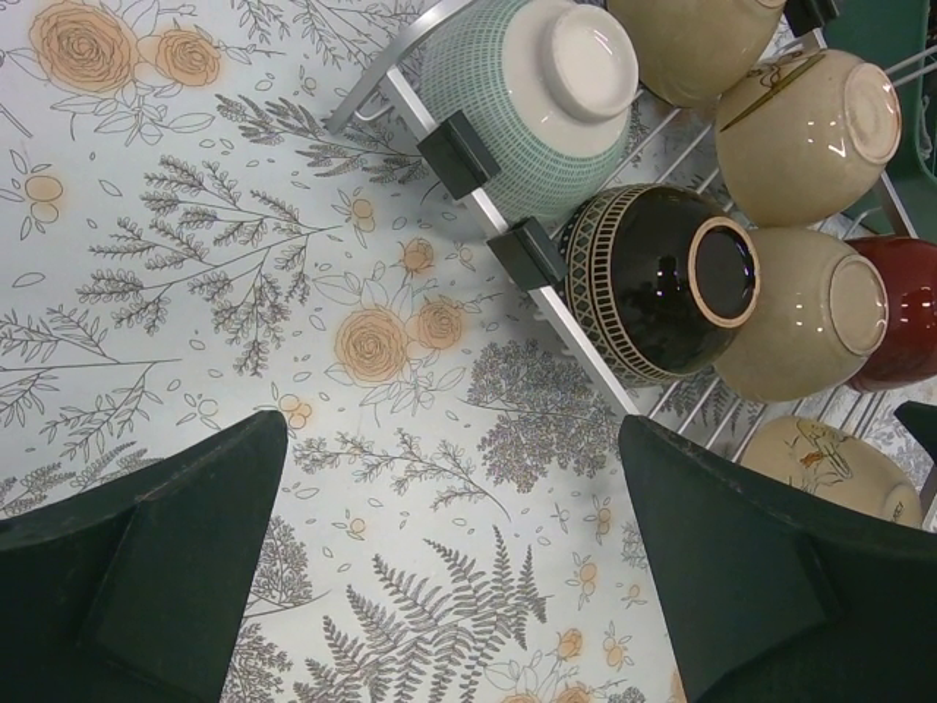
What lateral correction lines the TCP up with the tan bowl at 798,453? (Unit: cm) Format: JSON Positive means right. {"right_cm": 20.7}
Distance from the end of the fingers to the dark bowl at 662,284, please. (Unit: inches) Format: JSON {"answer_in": 6.2}
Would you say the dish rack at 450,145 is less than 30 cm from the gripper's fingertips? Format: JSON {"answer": true}
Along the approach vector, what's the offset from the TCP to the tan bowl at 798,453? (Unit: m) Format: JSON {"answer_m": 0.094}
